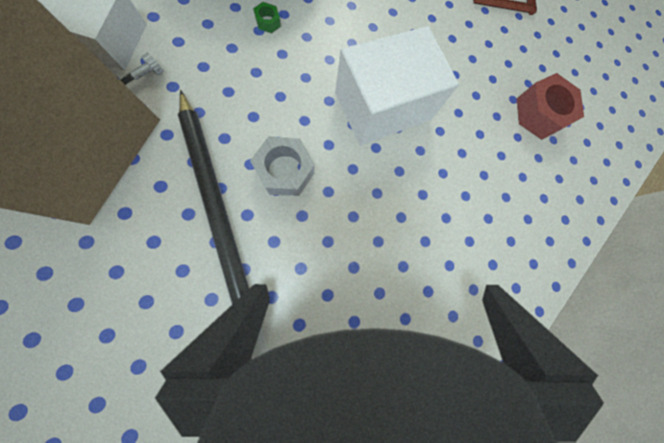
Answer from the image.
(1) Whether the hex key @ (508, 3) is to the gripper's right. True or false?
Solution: true
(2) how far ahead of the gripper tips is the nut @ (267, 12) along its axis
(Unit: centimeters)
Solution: 10.5
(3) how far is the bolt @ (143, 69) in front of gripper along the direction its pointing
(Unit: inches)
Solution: 2.5
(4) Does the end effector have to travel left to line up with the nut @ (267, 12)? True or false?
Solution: true
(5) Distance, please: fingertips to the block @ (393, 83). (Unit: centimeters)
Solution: 9.4
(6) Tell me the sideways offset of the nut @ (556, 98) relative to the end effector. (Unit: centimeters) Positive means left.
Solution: -11.6
